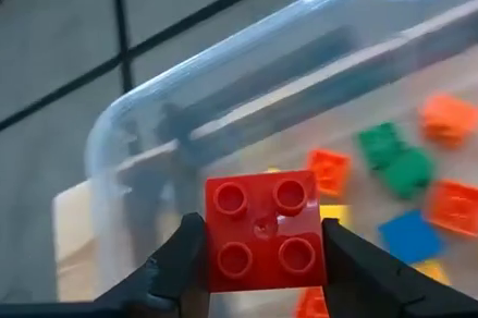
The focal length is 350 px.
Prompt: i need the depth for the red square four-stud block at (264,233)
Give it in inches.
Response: About 3.6 in.

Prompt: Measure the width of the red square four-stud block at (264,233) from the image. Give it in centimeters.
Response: About 3.0 cm.

